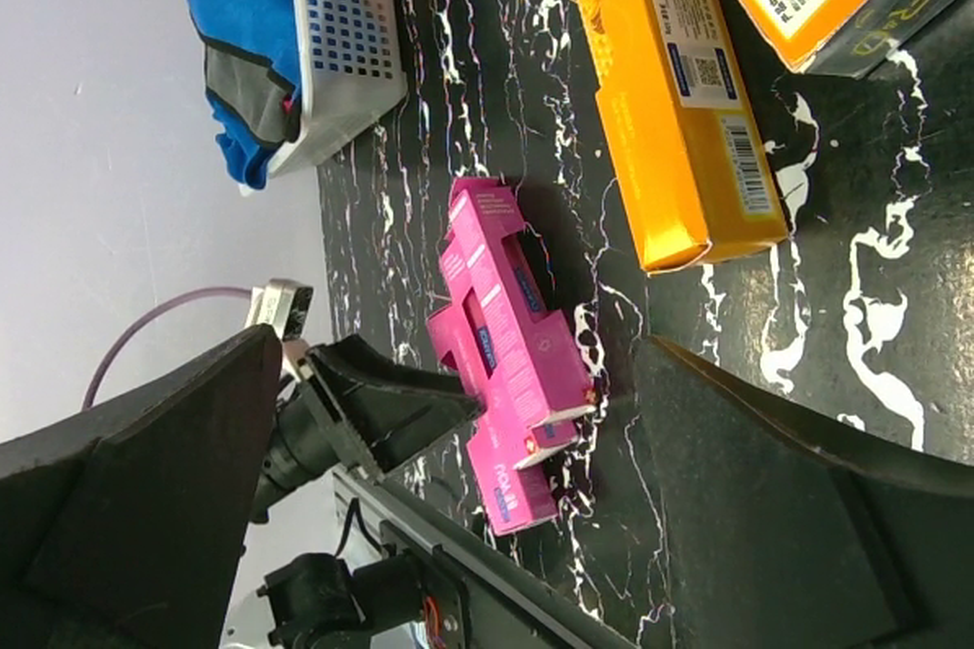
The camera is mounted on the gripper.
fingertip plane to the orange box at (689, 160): 4 in
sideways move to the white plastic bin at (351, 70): 3 in to the left
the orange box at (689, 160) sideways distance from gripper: 4 in to the right
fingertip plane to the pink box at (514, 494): 3 in
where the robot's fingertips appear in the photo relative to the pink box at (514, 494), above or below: above
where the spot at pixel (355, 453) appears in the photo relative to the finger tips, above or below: below
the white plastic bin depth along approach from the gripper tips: 15 in
